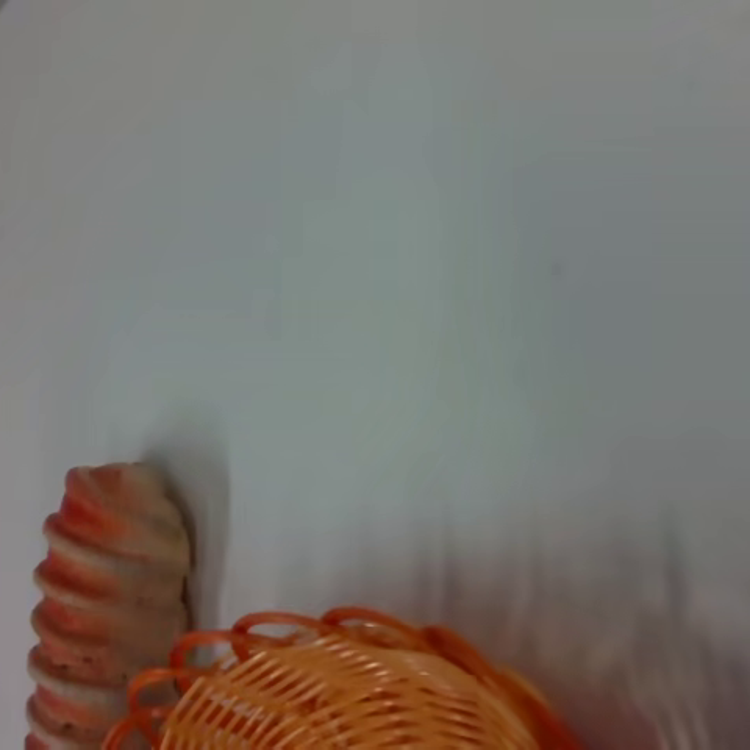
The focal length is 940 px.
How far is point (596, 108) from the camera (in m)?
0.22
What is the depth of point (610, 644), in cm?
20.9
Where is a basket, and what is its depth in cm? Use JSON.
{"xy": [335, 713], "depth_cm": 22.0}
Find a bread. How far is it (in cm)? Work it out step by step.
Location: (111, 603)
Edges: (36, 603), (189, 611)
Size in pixels = √((189 - 36)² + (611 - 603)²) = 153 px
Real size ≈ 5.5 cm
Distance = focal length × real size / size in pixels = 940 × 5.5 / 153 = 33.8 cm
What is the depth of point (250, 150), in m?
0.32
